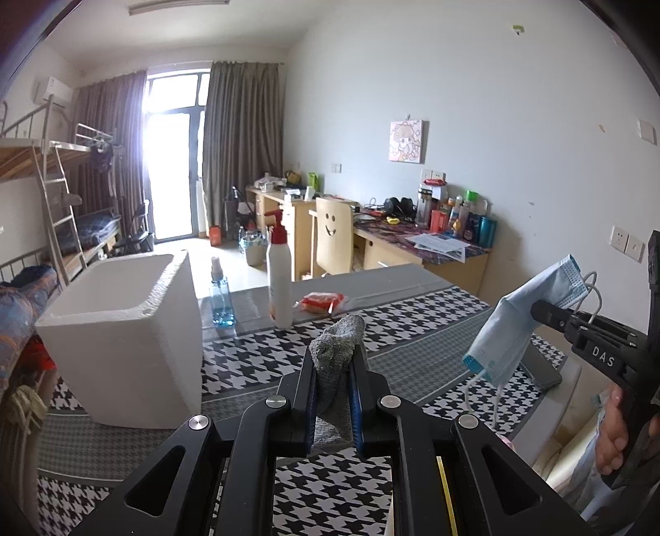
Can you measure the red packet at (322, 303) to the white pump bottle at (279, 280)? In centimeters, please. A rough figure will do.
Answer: 11 cm.
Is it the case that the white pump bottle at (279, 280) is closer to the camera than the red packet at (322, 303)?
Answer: Yes.
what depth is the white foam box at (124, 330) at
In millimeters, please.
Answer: 155 mm.
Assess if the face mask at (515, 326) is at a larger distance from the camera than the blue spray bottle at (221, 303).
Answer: No.
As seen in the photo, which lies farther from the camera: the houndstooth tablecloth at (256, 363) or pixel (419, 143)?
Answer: Pixel (419, 143).
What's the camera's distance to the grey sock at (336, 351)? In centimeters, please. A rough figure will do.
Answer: 11 cm.
